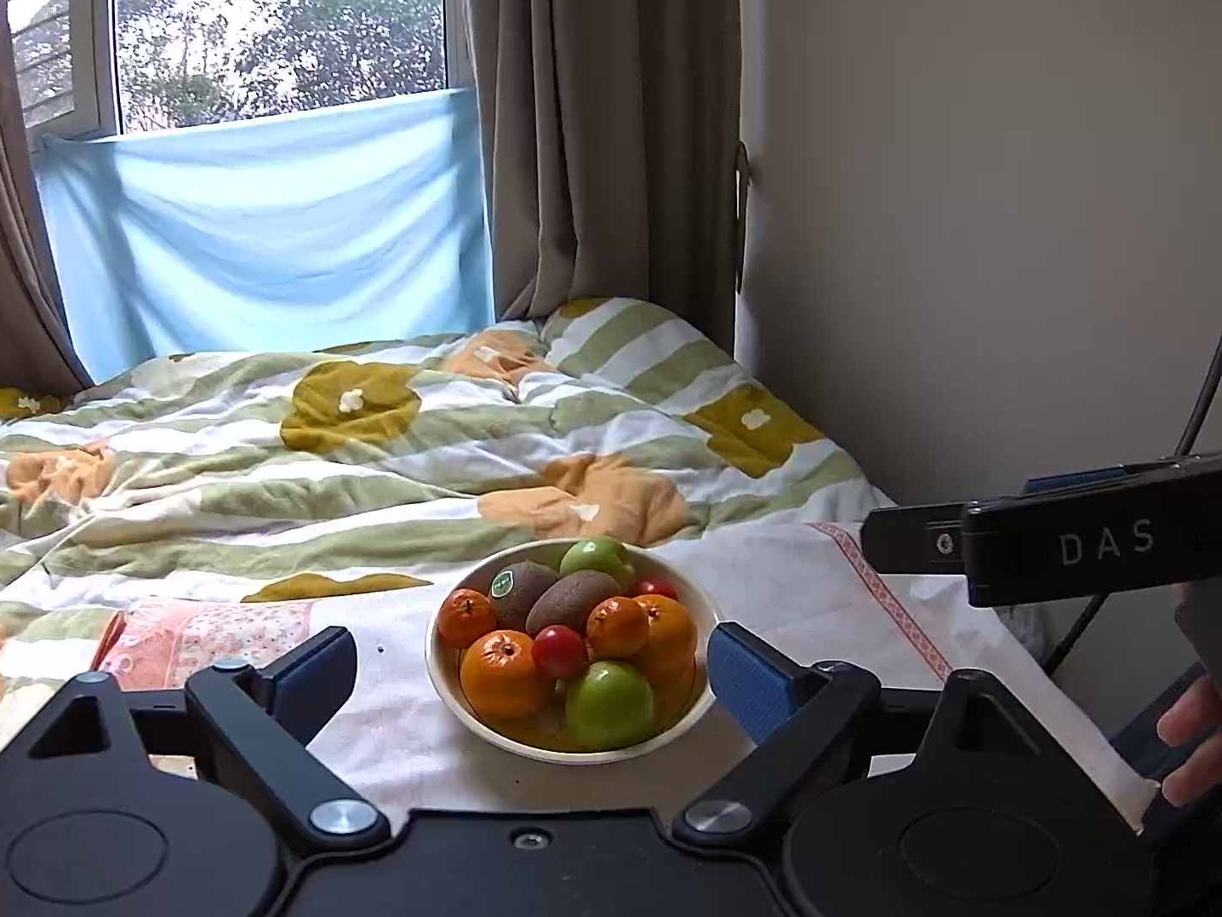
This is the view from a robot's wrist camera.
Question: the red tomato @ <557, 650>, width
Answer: Around 1.3 in, I'd say.

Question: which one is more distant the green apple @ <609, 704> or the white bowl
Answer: The white bowl.

